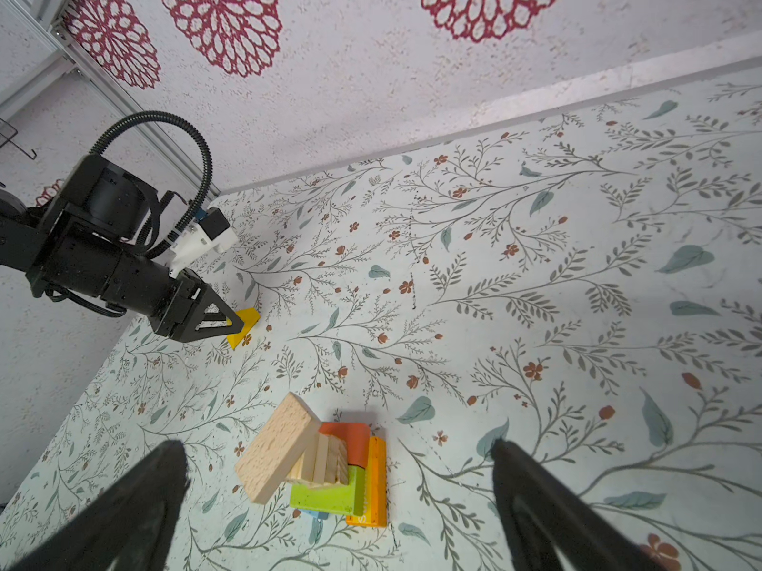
The lateral move that lines the hand up with the tan block at (276, 452) is 4 centimeters left.
The axial distance from the jaws to the tan block at (276, 452) is 7 centimeters.
The side-to-side move that centers the gripper on the tower at (320, 464) is 1 centimeter left.
